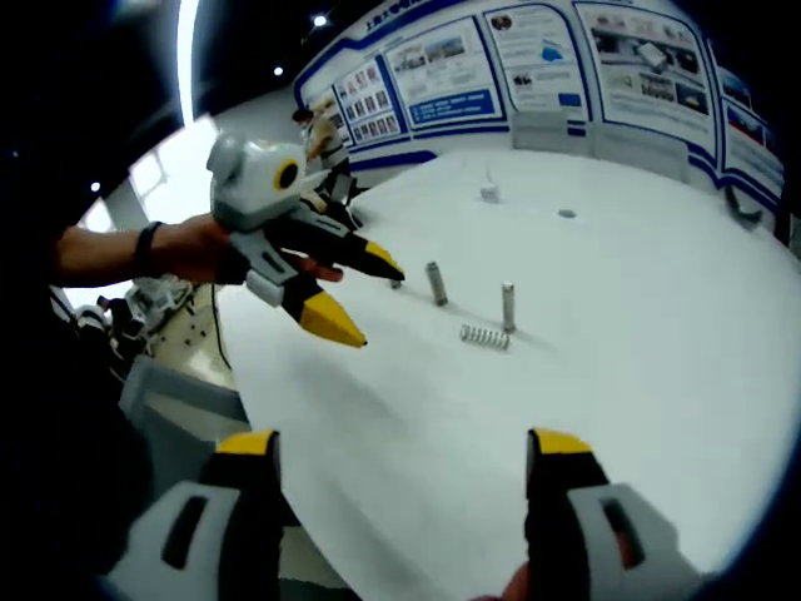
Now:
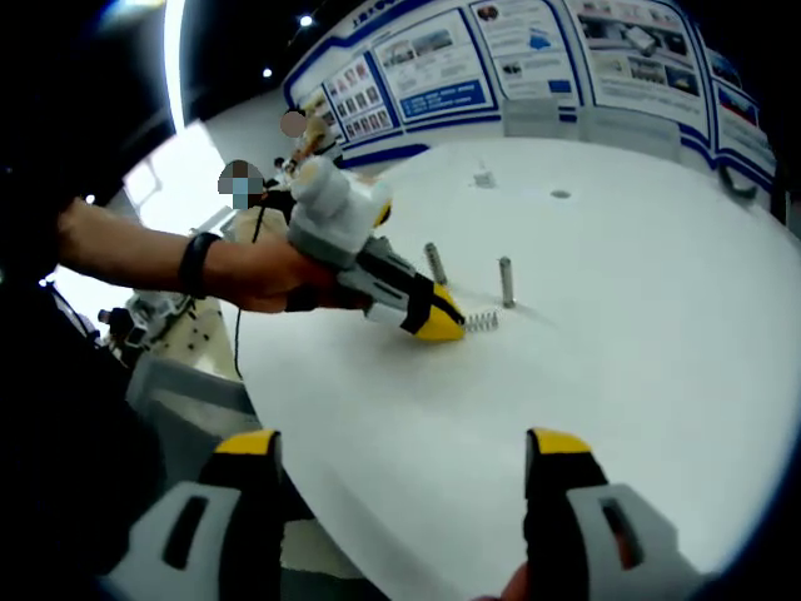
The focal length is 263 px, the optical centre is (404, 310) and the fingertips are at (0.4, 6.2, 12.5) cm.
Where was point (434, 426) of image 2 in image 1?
[433, 439]
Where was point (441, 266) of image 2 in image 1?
[442, 285]
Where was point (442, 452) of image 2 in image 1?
[440, 464]
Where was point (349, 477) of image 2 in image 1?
[347, 481]
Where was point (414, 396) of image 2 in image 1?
[416, 407]
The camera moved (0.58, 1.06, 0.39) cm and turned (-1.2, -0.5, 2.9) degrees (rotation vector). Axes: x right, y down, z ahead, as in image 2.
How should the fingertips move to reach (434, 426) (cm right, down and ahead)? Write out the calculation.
Same point in image 1: (433, 439)
Lens distortion: small
Corrected for the turn = (433, 439) rotated by (1.2, 0.5, -2.9) degrees = (441, 431)
Disparity in x = 441 - 434 = 7 px, too small to triangulate
Depth: about 20.1 cm
Right of the camera: about 2.5 cm
Down from the camera: about 9.6 cm
Offset = (right, down, depth) - fingertips = (2.5, 9.6, 20.1) - (0.4, 6.2, 12.5) = (2.1, 3.4, 7.6) cm
If I closed now, would that point be between the fingertips? no
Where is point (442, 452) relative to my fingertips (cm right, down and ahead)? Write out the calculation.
Same point in image 1: (440, 464)
Lens distortion: too large to triangulate
Depth: about 18.3 cm
Right of the camera: about 2.9 cm
Down from the camera: about 11.1 cm
Offset = (right, down, depth) - fingertips = (2.9, 11.1, 18.3) - (0.4, 6.2, 12.5) = (2.5, 4.9, 5.8) cm
If I closed now, would that point be between the fingertips? no
